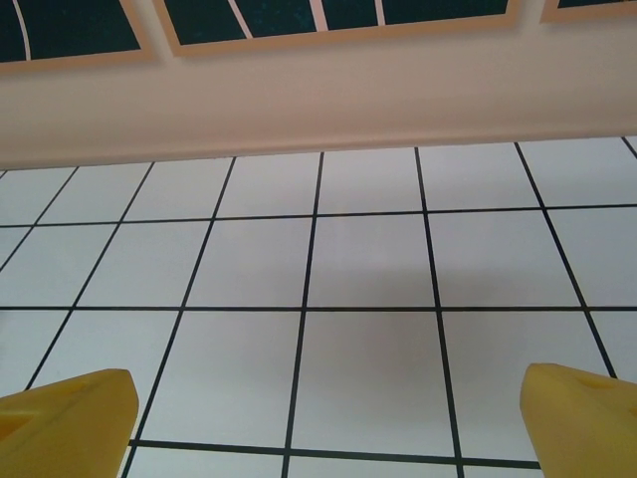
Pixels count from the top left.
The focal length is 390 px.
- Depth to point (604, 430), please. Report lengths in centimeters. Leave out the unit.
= 6.6
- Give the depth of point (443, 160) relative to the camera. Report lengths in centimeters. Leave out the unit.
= 39.4
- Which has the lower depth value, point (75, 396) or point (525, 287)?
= point (75, 396)
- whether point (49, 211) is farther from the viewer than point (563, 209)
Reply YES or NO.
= YES
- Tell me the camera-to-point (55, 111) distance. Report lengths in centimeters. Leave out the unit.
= 45.9
